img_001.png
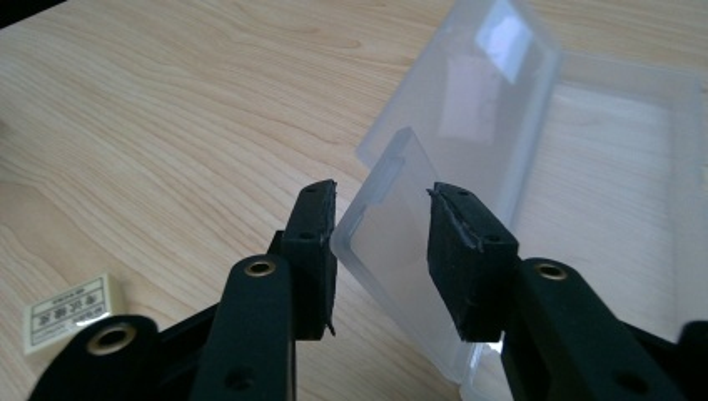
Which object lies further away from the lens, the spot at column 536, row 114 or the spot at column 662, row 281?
the spot at column 536, row 114
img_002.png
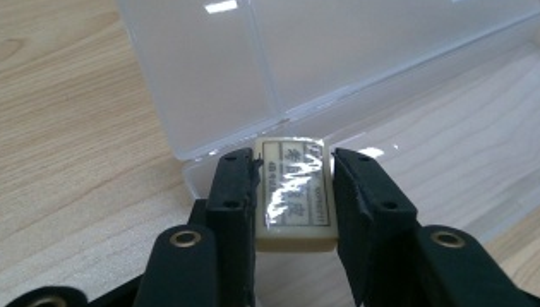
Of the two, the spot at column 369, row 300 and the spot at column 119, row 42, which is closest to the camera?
the spot at column 369, row 300
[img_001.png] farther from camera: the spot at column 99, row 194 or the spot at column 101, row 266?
the spot at column 99, row 194
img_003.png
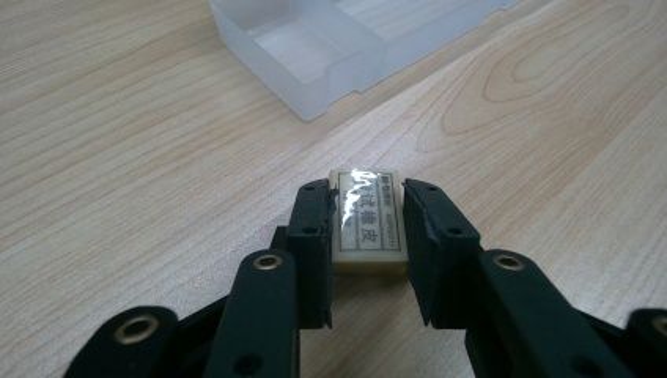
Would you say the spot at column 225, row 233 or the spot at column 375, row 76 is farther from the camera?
the spot at column 375, row 76
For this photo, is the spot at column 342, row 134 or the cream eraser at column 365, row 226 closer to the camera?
the cream eraser at column 365, row 226
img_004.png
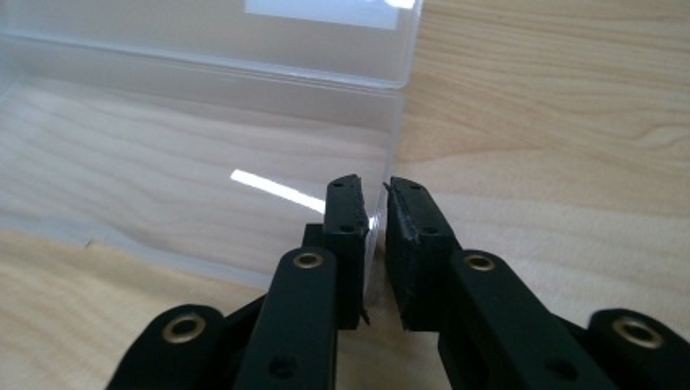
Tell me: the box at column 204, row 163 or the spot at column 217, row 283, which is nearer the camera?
the spot at column 217, row 283
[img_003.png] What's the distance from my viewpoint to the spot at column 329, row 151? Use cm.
13.4 centimetres
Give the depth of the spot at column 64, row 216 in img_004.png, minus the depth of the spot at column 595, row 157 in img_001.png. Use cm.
-7.2 centimetres
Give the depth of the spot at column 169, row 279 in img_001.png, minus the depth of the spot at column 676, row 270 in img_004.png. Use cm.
5.7 centimetres
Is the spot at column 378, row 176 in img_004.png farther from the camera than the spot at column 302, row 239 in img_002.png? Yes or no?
yes
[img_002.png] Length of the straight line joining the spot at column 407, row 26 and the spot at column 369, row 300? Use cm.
12.8 centimetres
